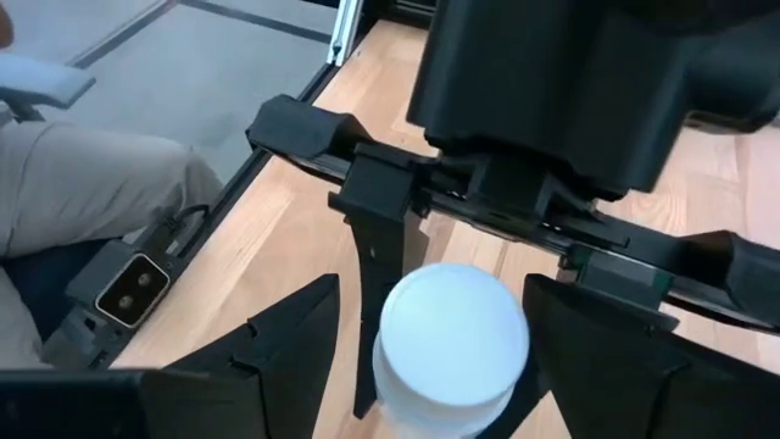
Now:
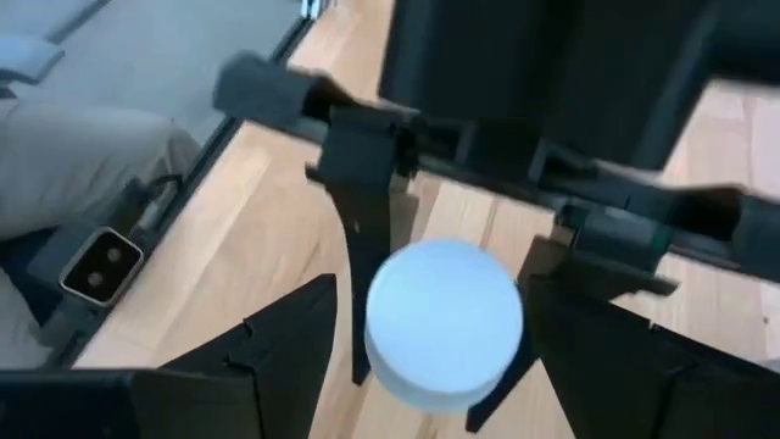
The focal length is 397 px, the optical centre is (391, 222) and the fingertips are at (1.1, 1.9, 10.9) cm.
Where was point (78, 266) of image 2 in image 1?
[112, 289]
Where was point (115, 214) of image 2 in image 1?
[148, 240]
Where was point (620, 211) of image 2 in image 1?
[621, 255]
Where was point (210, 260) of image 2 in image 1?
[232, 288]
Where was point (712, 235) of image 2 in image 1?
[708, 282]
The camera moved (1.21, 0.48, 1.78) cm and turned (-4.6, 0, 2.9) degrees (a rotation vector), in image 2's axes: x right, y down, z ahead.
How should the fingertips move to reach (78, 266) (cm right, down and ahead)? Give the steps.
In image 1: (112, 289)
Lens distortion: small
Without the rotation = (112, 289) rotated by (4.6, 0, -2.9) degrees = (118, 270)
Shift in x = 118 - 78 = 40 px
Pixels from centre = 118 - 391 = -273 px
Depth = (focal length * move right - pixels from centre * move ahead) / shift = (397 * 1.21 - (-273) * 1.78) / 40 = (480.37 - (-485.94)) / 40 = 966.31 / 40 = 24.2 cm
Right of the camera ≈ -19.4 cm
Down from the camera ≈ 2.7 cm
From the fingertips = (right, down, depth) - fingertips = (-19.4, 2.7, 24.2) - (1.1, 1.9, 10.9) = (-20.5, 0.8, 13.3) cm
Between the fingers? no
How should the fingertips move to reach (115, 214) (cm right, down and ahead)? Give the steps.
In image 1: (148, 240)
Lens distortion: small
Without the rotation = (148, 240) rotated by (4.6, 0, -2.9) degrees = (149, 220)
Shift in x = 149 - 115 = 34 px
Pixels from centre = 149 - 391 = -242 px
Depth = (focal length * move right - pixels from centre * move ahead) / shift = (397 * 1.21 - (-242) * 1.78) / 34 = (480.37 - (-430.76)) / 34 = 911.13 / 34 = 26.8 cm
Right of the camera ≈ -18.9 cm
Down from the camera ≈ -0.6 cm
From the fingertips = (right, down, depth) - fingertips = (-18.9, -0.6, 26.8) - (1.1, 1.9, 10.9) = (-20.0, -2.5, 15.9) cm
Between the fingers? no
